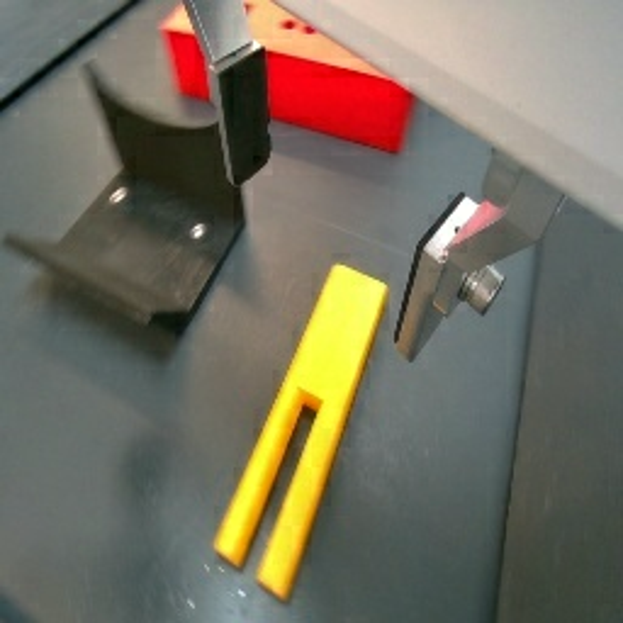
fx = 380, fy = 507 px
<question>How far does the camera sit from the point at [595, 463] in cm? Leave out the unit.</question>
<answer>17.3</answer>
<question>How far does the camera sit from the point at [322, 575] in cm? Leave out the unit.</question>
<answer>18.7</answer>
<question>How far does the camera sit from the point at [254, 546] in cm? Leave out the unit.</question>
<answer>19.3</answer>
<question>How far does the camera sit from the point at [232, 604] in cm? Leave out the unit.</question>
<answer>18.2</answer>
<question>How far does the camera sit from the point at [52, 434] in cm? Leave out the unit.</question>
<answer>22.3</answer>
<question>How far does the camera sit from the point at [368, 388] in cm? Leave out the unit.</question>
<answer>23.2</answer>
